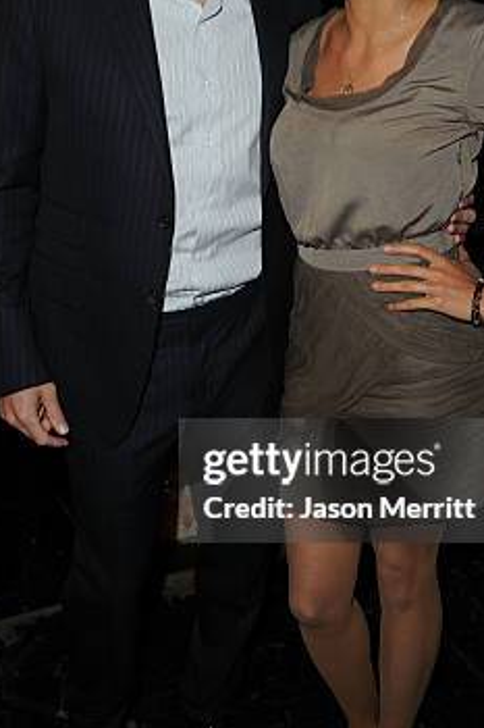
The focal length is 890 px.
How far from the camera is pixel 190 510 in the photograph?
9.10 feet

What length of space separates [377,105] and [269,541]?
1.03m

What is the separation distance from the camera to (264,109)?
5.54 ft

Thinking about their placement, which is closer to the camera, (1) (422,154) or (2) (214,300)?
(1) (422,154)

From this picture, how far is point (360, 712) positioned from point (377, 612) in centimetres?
62

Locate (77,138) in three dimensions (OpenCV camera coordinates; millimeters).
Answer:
(-305, -418, 1627)

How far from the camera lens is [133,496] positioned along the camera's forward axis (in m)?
1.86

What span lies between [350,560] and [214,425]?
397 millimetres

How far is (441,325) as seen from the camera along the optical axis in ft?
5.53

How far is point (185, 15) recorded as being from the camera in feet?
5.40

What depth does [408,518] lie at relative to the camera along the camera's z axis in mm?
1754

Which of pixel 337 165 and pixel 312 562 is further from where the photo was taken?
pixel 312 562

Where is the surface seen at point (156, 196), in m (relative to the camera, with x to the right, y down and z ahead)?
(-0.16, -0.31, 1.62)

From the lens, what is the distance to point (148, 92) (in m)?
1.57

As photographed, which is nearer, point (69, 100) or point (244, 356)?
point (69, 100)

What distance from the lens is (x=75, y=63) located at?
1571mm

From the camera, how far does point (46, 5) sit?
156 cm

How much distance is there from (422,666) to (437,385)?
2.08 feet

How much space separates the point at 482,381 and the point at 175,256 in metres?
0.65

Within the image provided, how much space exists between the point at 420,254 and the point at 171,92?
553mm

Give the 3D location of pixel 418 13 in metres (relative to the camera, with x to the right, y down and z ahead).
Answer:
(0.32, -0.64, 1.55)
